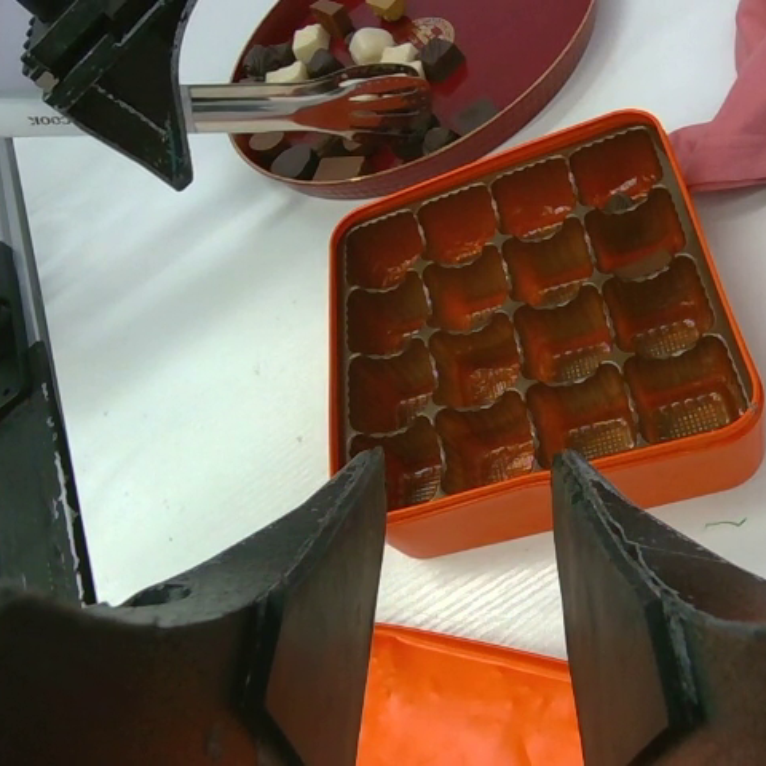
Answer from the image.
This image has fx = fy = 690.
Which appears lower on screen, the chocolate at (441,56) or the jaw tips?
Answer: The jaw tips
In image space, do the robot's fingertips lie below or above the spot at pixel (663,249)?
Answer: Below
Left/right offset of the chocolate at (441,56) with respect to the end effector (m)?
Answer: Left: 0.021 m
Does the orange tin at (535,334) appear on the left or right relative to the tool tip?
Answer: Right
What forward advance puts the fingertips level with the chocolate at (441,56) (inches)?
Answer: 15.8 in
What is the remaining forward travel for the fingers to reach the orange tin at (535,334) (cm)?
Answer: 15.4 cm
